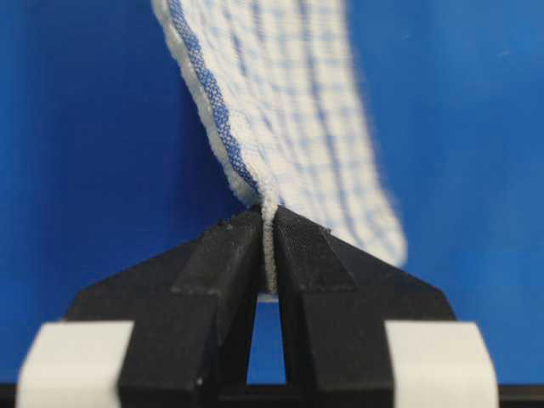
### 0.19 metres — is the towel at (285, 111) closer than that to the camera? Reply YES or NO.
NO

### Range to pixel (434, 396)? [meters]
0.069

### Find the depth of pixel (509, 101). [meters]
0.277

